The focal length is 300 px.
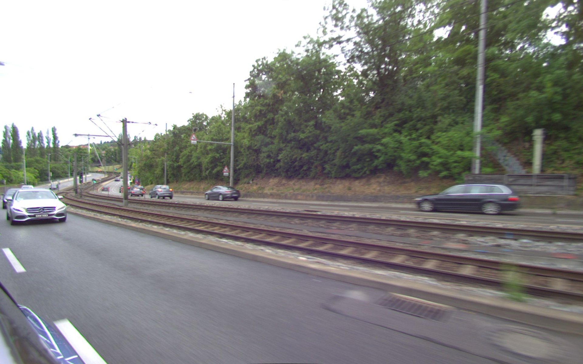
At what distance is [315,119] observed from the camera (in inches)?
1035

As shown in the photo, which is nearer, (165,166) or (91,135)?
(91,135)

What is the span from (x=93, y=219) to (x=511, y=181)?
18.5m

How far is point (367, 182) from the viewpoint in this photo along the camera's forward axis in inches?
873

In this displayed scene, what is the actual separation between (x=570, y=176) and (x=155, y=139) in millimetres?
70531

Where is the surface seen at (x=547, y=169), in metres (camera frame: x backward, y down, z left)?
(-15.96, -0.59, -13.71)

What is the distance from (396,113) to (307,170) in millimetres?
9176

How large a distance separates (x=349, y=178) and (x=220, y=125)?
66.6 ft

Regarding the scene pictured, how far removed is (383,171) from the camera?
72.1ft

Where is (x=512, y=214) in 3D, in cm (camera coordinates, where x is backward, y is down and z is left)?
(-1274, 138, -948)

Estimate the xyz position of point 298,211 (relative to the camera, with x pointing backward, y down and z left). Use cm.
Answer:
(-1516, 148, -55)

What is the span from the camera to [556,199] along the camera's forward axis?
46.9 ft

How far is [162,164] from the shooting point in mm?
57626

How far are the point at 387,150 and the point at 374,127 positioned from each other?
173cm

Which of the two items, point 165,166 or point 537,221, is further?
point 165,166

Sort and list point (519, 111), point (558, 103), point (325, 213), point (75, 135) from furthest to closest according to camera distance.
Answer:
1. point (75, 135)
2. point (519, 111)
3. point (558, 103)
4. point (325, 213)

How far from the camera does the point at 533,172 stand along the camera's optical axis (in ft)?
49.0

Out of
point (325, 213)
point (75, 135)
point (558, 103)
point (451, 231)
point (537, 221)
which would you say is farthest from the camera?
point (75, 135)

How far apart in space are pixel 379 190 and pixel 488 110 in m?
7.86

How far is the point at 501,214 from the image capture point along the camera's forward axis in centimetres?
1316

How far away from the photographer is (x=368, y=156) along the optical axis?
71.5 ft

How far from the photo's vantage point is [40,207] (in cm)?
1322

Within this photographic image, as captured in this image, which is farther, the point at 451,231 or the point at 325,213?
the point at 325,213
